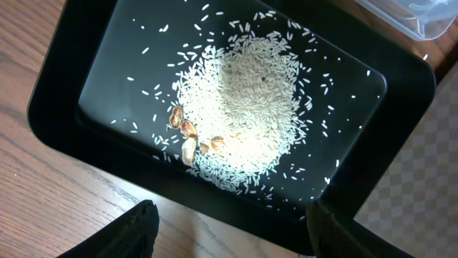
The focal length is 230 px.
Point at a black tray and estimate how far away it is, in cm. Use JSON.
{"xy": [72, 111], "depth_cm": 20.3}
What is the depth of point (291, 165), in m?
0.228
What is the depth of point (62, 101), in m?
0.187
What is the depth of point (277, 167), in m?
0.227
